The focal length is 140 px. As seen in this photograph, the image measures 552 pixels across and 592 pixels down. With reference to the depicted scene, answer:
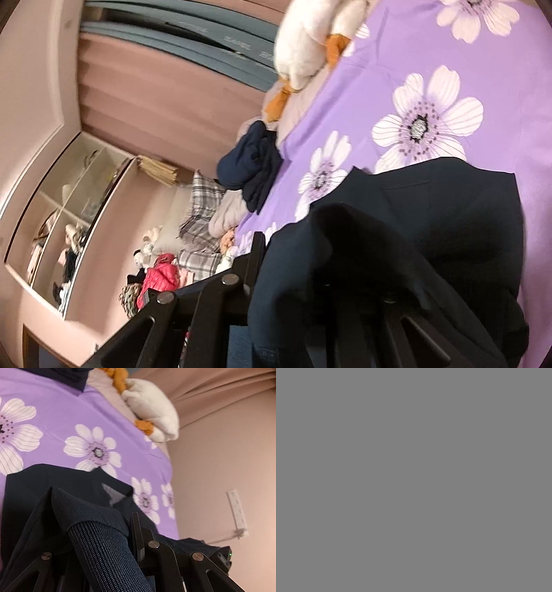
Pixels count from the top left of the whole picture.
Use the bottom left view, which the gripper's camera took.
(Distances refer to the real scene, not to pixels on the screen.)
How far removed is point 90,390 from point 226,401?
1527 mm

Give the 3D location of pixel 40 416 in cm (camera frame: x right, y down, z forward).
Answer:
(-25.7, -17.4, 29.2)

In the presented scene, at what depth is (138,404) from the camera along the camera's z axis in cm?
71.8

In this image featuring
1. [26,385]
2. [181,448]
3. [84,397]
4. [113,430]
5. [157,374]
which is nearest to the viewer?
[26,385]

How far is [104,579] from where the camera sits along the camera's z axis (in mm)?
46

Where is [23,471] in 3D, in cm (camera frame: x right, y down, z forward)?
(-20.6, -1.6, 20.2)

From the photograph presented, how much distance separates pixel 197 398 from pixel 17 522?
1.615 metres

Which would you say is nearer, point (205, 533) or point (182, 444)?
point (205, 533)

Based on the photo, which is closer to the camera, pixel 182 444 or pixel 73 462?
pixel 73 462

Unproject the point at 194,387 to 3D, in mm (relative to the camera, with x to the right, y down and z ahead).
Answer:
(580, -901, 1121)

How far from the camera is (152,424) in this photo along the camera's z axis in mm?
794

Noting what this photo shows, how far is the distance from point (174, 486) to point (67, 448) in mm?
1161

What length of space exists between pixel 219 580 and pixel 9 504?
10.64 inches

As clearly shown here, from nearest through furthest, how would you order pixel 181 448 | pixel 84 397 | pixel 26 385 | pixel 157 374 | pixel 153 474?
pixel 26 385 → pixel 84 397 → pixel 153 474 → pixel 157 374 → pixel 181 448

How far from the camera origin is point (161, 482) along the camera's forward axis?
883 mm

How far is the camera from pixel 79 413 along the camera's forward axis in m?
0.441

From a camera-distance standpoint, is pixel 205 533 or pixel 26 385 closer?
pixel 26 385

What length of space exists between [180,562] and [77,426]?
46.4 centimetres

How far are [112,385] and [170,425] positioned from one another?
1.326 feet

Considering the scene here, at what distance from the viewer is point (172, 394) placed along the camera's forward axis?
121.6cm

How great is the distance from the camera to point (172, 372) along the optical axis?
1.007 metres

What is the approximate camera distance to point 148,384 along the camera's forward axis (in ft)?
2.265

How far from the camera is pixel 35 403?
0.923 ft
